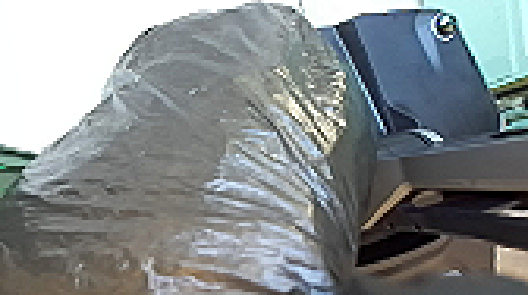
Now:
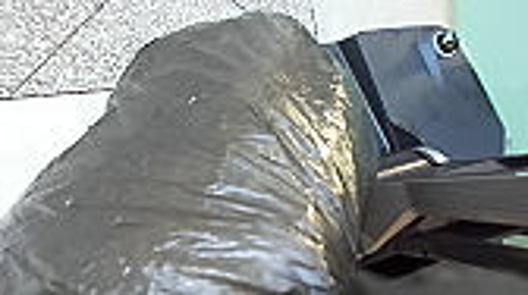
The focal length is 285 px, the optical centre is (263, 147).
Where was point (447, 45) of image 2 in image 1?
[445, 28]
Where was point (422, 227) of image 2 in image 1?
[416, 201]
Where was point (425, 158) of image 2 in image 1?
[422, 139]
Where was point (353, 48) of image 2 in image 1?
[350, 30]
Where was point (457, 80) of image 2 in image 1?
[453, 63]
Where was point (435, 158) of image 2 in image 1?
[431, 139]
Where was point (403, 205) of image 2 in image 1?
[397, 179]
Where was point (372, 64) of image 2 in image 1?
[369, 47]
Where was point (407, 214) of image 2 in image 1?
[400, 189]
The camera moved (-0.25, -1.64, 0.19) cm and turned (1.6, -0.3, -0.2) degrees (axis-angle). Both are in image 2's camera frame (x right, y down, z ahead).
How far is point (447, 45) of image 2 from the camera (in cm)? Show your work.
Match in image 1: (445, 28)
Lens distortion: small
Corrected for the turn = (445, 28) rotated by (-1.6, 0.3, 0.2) degrees = (445, 37)
Shift in y = 37 - 45 = -8 px, too small to triangulate
Depth by eye ≈ 57.6 cm
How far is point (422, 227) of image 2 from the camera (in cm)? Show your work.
Match in image 1: (416, 201)
Lens distortion: small
Corrected for the turn = (416, 201) rotated by (-1.6, 0.3, 0.2) degrees = (419, 210)
Shift in y = 210 - 227 = -17 px
Pixels from centre = 210 - 147 = 63 px
Depth = (focal length × move down - pixels from centre × move ahead) / shift = (285 × (-1.64) - 63 × 0.19) / (-17) = (-467.4 - 11.97) / (-17) = -479.37 / (-17) = 28.2 cm
